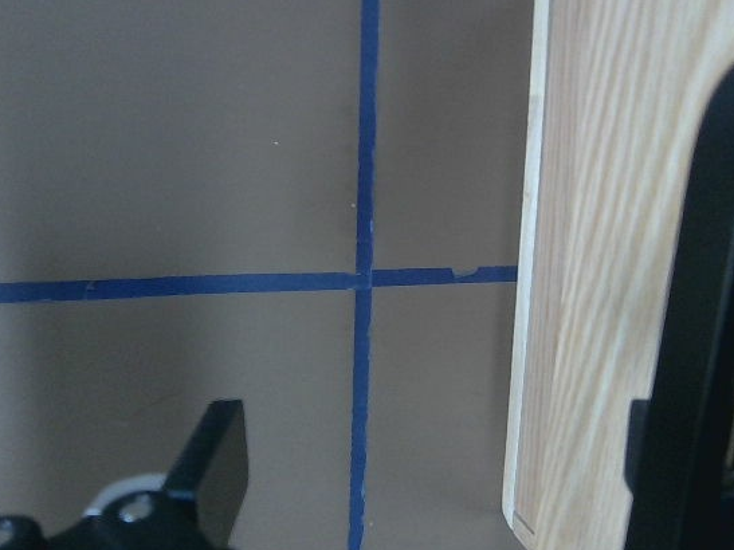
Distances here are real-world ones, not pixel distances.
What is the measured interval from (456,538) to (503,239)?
0.645ft

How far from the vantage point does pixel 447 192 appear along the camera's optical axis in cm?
35.3

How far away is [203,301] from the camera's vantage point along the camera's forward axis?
1.079 feet

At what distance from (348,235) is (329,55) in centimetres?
9.4

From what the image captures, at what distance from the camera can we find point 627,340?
0.624 feet

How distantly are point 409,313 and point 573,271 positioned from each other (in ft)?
0.523

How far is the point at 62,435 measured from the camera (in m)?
0.324

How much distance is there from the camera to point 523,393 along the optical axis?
37.8 cm

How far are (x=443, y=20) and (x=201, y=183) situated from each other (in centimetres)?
15.3

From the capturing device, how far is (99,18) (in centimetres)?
28.8

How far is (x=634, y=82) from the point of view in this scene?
0.183 m

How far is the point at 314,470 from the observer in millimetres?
368

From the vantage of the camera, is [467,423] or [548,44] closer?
[548,44]

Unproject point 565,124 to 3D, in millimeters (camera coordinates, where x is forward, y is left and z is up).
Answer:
(329, -106, 80)

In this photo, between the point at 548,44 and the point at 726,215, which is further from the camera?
the point at 548,44

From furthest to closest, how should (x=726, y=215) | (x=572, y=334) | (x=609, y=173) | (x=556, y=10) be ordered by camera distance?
(x=556, y=10), (x=572, y=334), (x=609, y=173), (x=726, y=215)

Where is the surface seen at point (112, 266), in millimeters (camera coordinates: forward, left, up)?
(313, 125, 4)

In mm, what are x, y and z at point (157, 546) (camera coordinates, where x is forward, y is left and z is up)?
(92, 30, -39)

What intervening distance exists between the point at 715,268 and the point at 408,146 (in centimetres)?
26.5

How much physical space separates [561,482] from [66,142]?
260 mm

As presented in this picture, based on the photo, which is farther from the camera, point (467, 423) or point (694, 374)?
point (467, 423)

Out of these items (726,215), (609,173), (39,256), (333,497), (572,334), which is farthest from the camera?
(333,497)

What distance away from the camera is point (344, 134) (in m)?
0.330
